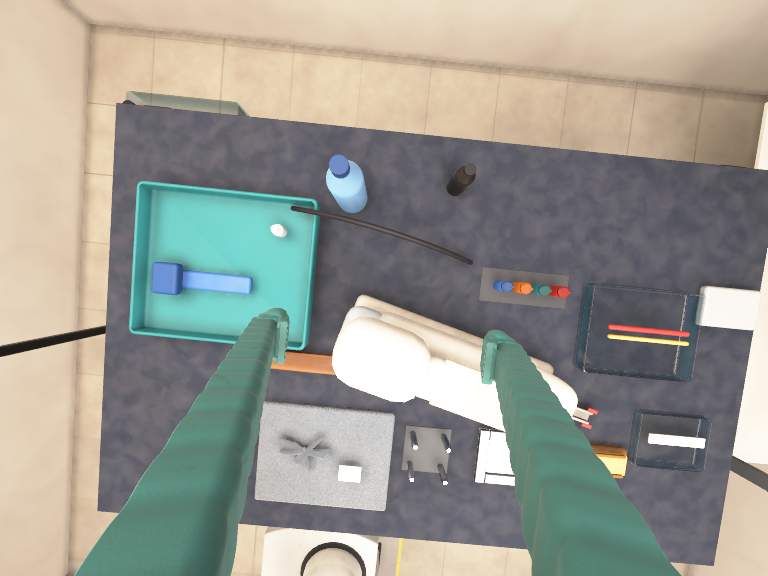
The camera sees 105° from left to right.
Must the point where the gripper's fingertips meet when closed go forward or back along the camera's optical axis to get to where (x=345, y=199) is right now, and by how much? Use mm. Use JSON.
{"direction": "forward", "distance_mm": 290}

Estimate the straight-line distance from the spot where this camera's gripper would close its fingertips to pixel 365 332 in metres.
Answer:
0.212

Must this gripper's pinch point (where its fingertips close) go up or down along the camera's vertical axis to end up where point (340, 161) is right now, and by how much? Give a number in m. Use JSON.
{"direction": "up", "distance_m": 0.268}

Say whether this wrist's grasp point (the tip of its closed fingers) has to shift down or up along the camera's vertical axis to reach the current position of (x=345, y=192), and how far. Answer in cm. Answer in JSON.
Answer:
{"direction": "up", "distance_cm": 23.7}

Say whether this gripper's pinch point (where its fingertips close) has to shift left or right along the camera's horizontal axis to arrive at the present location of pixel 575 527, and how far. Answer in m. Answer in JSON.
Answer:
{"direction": "right", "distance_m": 0.044}

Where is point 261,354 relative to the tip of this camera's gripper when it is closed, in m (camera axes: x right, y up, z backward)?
(-0.071, 0.016, 0.130)

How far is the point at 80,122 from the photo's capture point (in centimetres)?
138.3

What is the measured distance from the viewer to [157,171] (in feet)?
2.365

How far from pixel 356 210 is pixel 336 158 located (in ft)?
0.687

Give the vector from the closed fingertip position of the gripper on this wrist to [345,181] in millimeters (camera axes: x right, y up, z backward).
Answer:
(-71, 249, -238)

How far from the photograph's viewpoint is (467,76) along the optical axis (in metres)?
1.406

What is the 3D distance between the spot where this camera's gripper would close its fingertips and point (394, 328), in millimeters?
241

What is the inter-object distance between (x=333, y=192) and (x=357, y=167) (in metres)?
0.066

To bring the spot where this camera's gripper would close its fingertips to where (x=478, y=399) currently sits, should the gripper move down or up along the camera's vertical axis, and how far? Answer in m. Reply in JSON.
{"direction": "down", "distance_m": 0.150}

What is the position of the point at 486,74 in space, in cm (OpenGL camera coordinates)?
(49.0, 102.1, -140.6)

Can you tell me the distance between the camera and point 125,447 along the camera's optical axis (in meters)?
0.759

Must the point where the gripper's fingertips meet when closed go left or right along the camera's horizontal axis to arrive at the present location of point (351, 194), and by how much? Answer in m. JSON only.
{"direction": "left", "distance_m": 0.064}

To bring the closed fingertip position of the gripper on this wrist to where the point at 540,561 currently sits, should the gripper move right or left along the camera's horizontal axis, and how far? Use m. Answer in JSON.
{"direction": "right", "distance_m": 0.040}

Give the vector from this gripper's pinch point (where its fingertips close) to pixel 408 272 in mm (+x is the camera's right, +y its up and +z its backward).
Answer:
(60, 93, -439)

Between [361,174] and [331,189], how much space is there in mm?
65
